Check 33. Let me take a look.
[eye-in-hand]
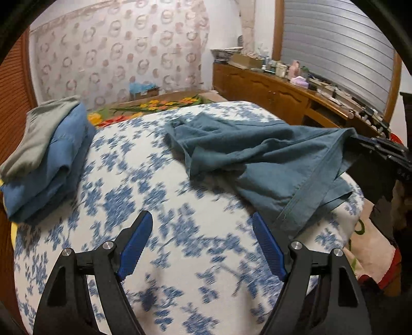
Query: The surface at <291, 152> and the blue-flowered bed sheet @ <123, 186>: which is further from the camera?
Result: My answer is the blue-flowered bed sheet @ <123, 186>.
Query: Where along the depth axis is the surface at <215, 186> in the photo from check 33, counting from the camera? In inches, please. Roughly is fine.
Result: 9 inches from the camera.
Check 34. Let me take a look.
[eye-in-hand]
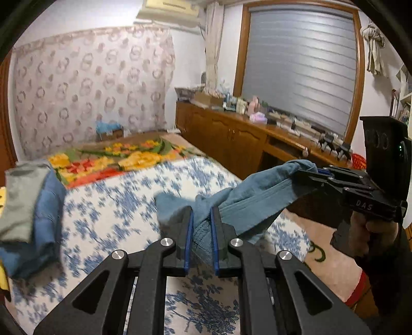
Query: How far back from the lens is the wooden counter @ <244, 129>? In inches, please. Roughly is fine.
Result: That's 55 inches.
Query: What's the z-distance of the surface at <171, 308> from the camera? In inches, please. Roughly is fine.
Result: Looks like 7 inches.
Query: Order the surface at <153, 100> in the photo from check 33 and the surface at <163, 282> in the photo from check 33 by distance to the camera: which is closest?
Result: The surface at <163, 282> in the photo from check 33 is nearer the lens.
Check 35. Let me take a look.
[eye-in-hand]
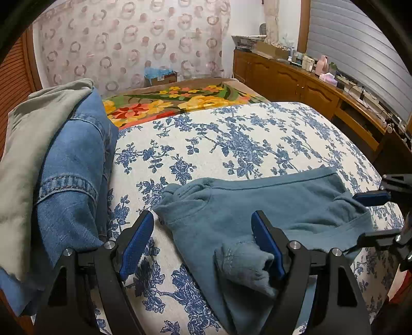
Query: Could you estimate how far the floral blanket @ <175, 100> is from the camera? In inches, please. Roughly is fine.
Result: Approximately 35 inches.
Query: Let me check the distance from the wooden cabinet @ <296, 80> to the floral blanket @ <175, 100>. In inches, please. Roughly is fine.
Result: Around 43 inches.
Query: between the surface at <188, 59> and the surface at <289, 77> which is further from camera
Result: the surface at <188, 59>
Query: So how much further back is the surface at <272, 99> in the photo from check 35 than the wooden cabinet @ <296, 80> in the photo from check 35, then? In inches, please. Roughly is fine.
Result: Close to 14 inches.
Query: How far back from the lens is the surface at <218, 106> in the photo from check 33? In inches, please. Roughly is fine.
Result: The camera is 16 inches from the surface at <218, 106> in the photo from check 33.
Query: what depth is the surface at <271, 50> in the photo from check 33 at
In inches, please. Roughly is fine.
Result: I'd estimate 53 inches.
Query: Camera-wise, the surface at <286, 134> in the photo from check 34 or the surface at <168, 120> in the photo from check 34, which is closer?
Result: The surface at <286, 134> in the photo from check 34 is closer.
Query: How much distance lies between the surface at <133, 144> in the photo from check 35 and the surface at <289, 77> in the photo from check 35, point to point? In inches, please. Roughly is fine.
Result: Looks like 60 inches.
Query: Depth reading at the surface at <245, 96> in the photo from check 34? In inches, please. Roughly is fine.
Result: It's roughly 70 inches from the lens.
